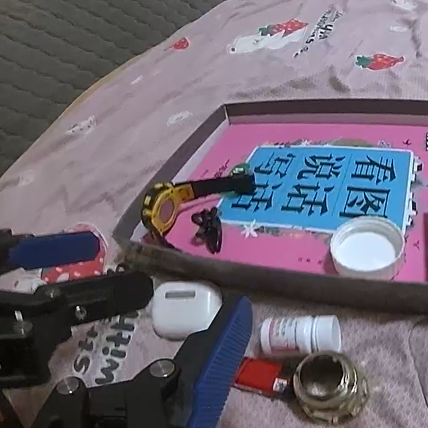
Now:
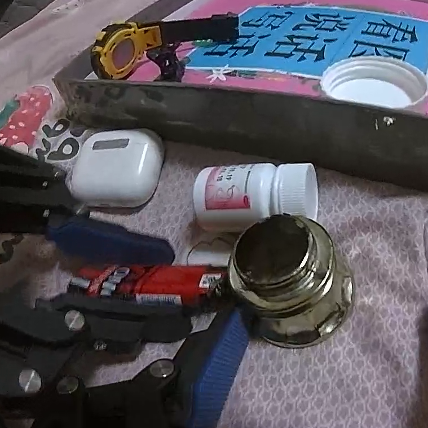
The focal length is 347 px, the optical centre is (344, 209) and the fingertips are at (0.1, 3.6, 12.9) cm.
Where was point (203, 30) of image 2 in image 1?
[226, 186]
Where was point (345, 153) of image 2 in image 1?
[352, 297]
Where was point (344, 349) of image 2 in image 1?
[369, 418]
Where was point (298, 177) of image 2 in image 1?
[327, 330]
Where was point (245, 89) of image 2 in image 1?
[280, 268]
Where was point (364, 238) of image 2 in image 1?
[372, 351]
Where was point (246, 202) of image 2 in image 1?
[296, 348]
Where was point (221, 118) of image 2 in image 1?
[265, 283]
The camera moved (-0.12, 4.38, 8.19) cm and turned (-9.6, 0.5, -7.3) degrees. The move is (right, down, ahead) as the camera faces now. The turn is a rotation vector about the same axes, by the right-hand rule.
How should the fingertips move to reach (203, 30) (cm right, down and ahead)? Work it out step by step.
In image 1: (226, 186)
Lens distortion: too large to triangulate
Depth by eye ≈ 21.0 cm
Right of the camera ≈ -10.1 cm
Down from the camera ≈ -12.9 cm
From the fingertips = (right, down, depth) − fingertips = (-10.1, -12.9, 21.0) − (0.1, 3.6, 12.9) = (-10.2, -16.5, 8.1) cm
Between the fingers? no
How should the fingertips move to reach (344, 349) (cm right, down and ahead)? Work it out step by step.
In image 1: (369, 418)
Lens distortion: too large to triangulate
Depth by eye ≈ 11.3 cm
Right of the camera ≈ 0.0 cm
Down from the camera ≈ 4.9 cm
From the fingertips = (right, down, depth) − fingertips = (0.0, 4.9, 11.3) − (0.1, 3.6, 12.9) = (-0.1, 1.3, -1.6) cm
Between the fingers? yes
